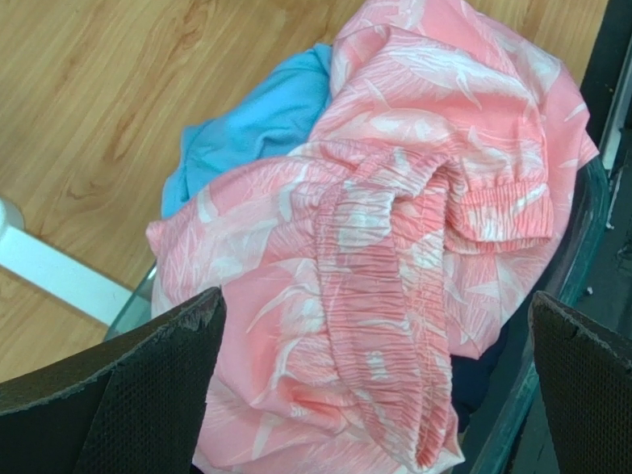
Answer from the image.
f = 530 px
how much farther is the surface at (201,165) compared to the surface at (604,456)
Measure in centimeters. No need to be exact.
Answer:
26 cm
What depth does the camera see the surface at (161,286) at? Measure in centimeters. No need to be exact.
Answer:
27 cm
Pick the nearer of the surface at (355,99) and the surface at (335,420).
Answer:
the surface at (335,420)
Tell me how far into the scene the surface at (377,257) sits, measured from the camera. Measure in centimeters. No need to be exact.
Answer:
25 cm
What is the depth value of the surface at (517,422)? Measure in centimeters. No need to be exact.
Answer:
31 cm
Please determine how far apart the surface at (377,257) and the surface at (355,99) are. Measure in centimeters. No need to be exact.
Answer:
12 cm
